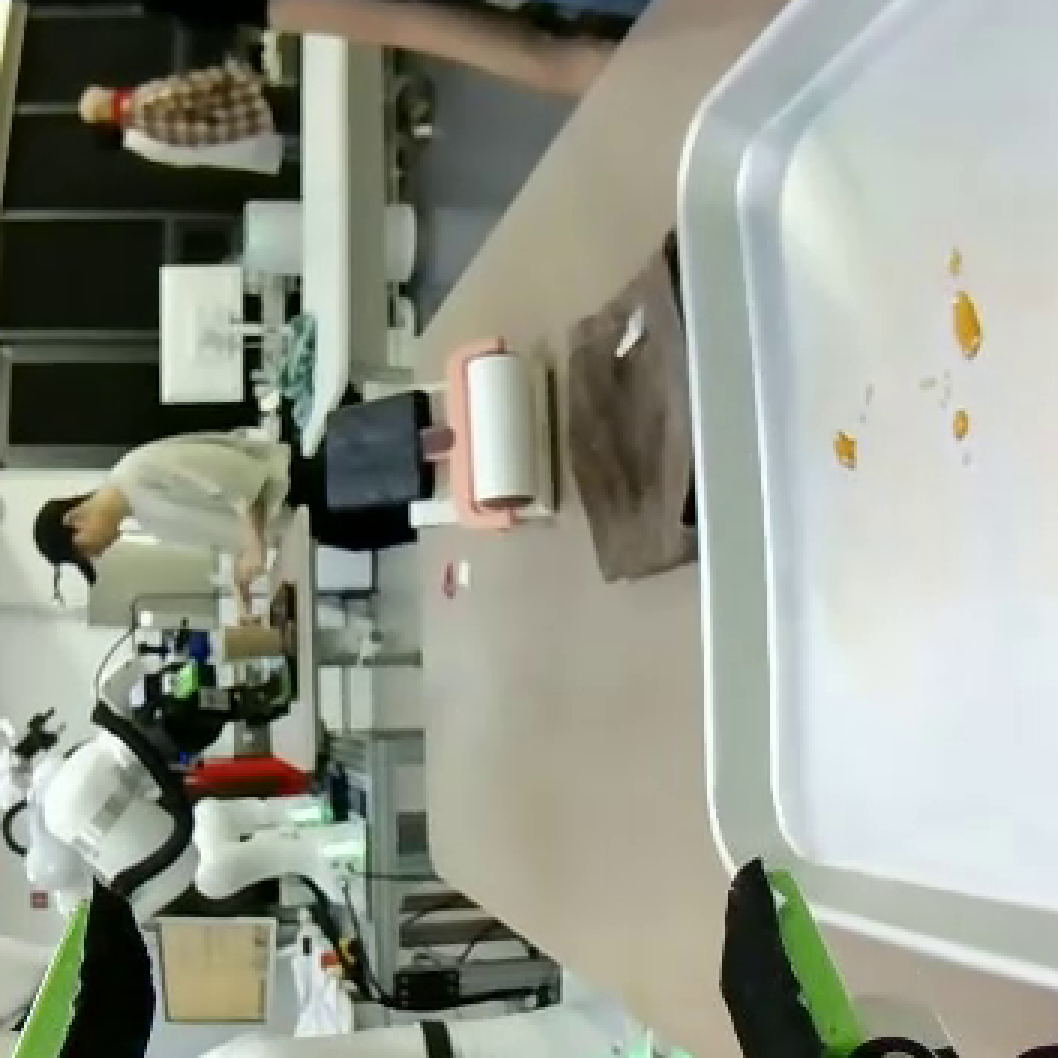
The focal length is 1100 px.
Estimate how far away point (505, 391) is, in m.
0.756
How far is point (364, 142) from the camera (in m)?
2.052
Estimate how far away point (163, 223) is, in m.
6.063
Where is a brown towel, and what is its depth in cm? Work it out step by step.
Position in the image: (633, 451)
Edge pixels: (623, 294), (637, 575)
Size in the image = sqrt((637 - 623)^2 + (575 - 294)^2) = 281 px
Real size ≈ 16.4 cm
Distance = focal length * real size / size in the image = 1100 * 16.4 / 281 = 64.2 cm
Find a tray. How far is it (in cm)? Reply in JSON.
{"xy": [999, 651], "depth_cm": 32.0}
